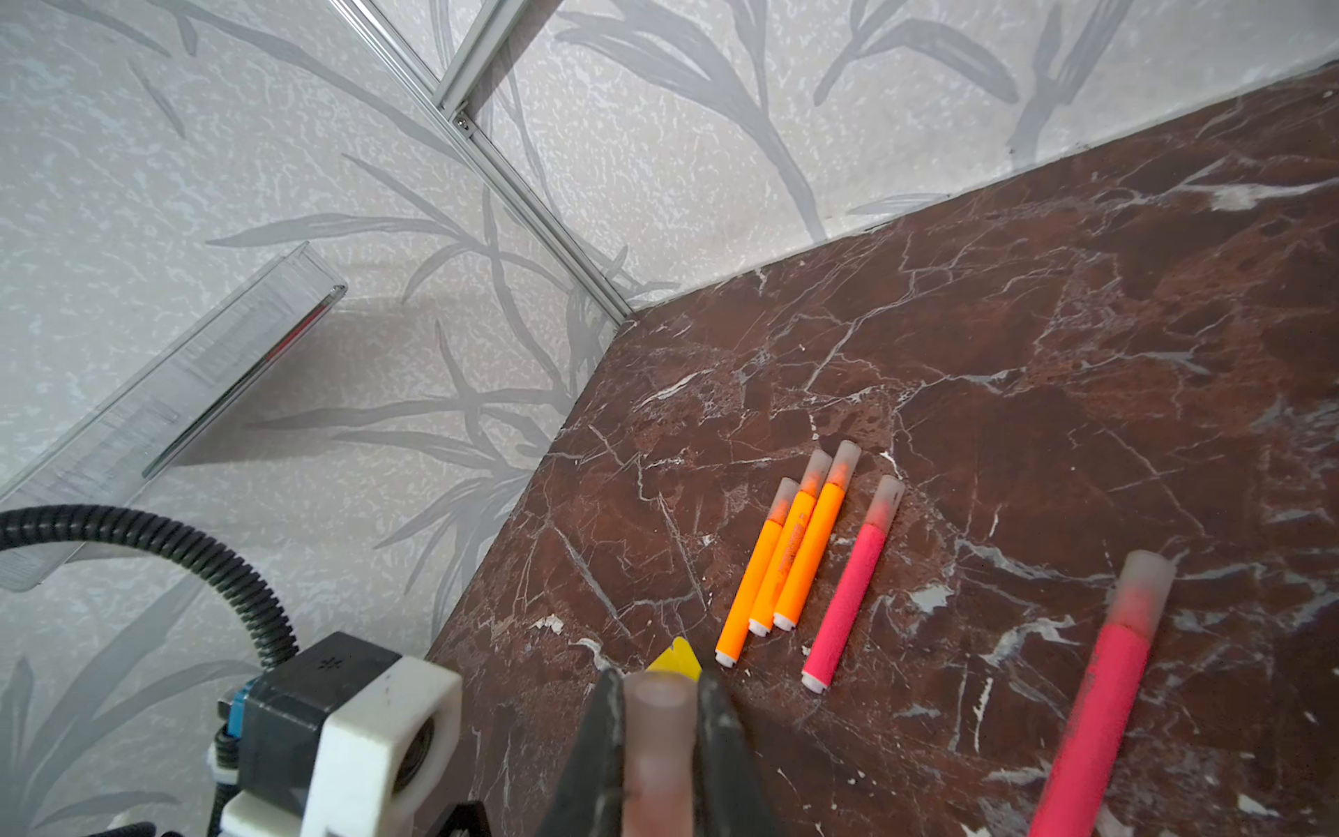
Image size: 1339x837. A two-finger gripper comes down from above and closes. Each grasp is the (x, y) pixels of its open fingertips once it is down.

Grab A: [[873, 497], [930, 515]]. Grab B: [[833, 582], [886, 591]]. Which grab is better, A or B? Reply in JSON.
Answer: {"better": "B", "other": "off_balance"}

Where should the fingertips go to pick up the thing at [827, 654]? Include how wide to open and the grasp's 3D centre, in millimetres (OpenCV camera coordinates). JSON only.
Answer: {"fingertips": [[835, 573], [887, 591]], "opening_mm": 34, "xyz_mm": [129, 93, 291]}

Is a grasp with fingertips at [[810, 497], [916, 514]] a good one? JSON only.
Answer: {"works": false, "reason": "finger_hits_object"}

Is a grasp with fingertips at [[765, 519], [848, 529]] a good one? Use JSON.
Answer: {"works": true}

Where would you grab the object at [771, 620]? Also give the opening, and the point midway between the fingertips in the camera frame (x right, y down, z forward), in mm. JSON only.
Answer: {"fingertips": [[757, 525], [846, 552]], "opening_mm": 75, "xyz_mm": [105, 78, 338]}

